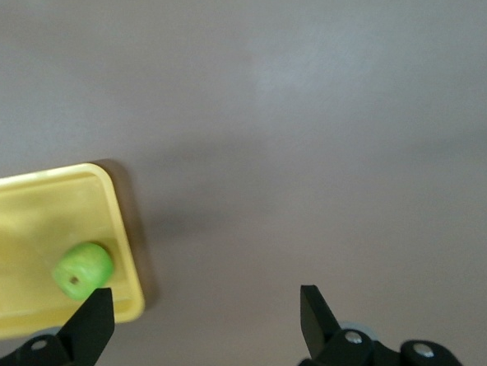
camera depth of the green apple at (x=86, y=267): 46 centimetres.
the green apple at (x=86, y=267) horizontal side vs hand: Left.
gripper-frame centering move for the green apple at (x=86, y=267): 19 centimetres left; 10 centimetres down.
